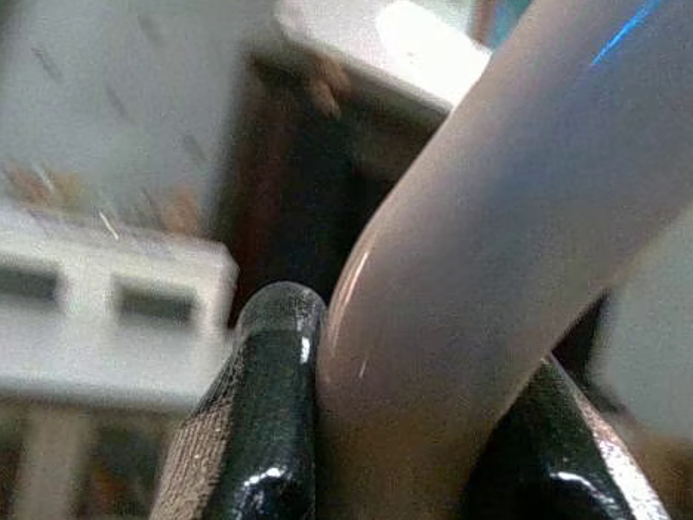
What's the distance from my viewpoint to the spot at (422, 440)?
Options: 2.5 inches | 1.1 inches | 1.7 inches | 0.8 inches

2.5 inches

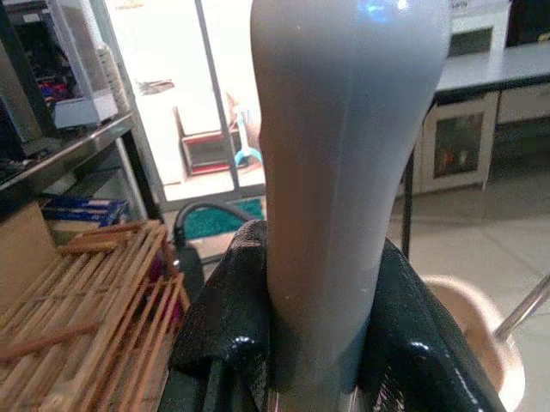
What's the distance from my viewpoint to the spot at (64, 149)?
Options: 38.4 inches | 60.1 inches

38.4 inches

